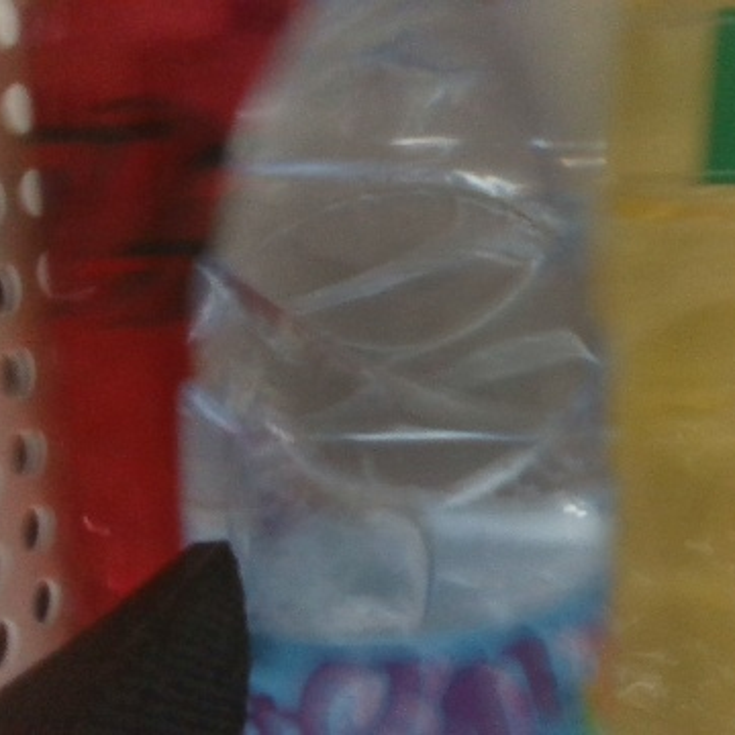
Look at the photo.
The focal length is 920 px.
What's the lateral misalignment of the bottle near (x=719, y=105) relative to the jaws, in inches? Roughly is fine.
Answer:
right 2
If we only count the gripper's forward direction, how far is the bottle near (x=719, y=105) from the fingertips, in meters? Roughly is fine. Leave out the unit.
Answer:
0.12
